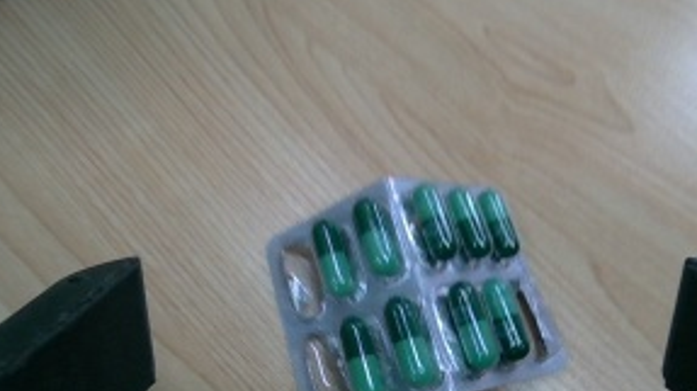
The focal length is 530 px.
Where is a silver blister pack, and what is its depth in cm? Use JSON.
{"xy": [365, 382], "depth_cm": 12.3}
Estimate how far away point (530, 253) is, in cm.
15.7
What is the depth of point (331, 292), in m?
0.14
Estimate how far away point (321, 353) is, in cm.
13.9
